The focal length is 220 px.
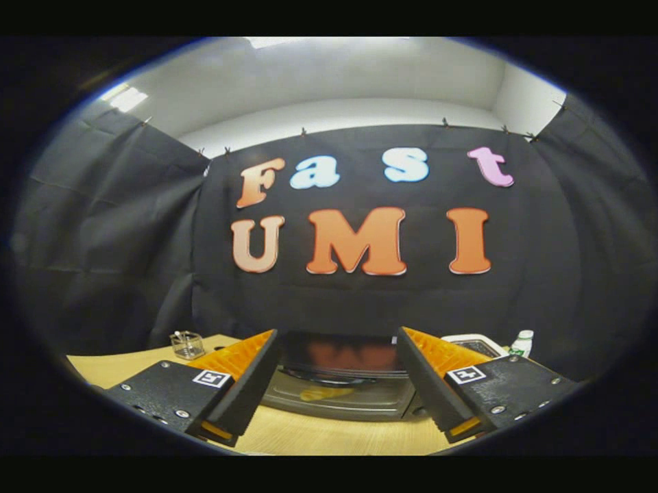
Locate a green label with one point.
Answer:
[521,342]

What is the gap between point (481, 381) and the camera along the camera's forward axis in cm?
5.6

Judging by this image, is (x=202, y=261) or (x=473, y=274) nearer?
(x=473, y=274)

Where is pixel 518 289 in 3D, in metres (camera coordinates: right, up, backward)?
(0.727, -0.180, -0.618)

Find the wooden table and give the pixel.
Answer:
(332, 435)

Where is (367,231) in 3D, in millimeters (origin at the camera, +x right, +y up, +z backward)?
(142, 64, -832)

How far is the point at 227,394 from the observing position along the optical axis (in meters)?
0.062

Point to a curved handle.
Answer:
(332, 375)

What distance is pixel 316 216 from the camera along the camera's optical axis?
90.2cm

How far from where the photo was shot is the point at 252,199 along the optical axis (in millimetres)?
1020

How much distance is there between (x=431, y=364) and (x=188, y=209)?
1.317m

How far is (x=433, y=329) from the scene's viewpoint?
0.698m

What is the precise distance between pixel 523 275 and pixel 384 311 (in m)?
0.591

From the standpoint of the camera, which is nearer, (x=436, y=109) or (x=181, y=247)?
(x=181, y=247)

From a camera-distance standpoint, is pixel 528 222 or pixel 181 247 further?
pixel 181 247

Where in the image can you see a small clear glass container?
(188, 344)

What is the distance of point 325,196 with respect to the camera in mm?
907

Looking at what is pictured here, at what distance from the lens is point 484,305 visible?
0.656 metres

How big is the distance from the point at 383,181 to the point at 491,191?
463 millimetres

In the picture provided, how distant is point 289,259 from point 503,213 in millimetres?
907

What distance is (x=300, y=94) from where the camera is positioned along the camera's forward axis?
1509mm
